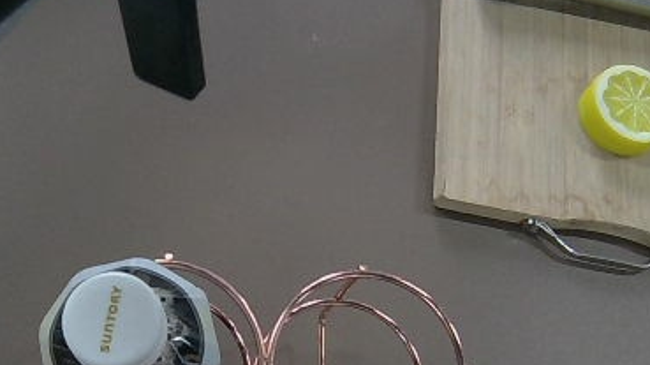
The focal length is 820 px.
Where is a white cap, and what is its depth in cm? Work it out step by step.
Location: (115, 321)
Edges: (65, 341), (162, 309)
Apparent size = sqrt((162 - 65)**2 + (341 - 309)**2) = 102 px
Real size ~ 3.4 cm
Depth = focal length * real size / apparent size = 820 * 3.4 / 102 = 27.3 cm
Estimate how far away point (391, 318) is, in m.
0.504
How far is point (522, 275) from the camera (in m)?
0.531
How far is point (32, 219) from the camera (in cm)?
48.5
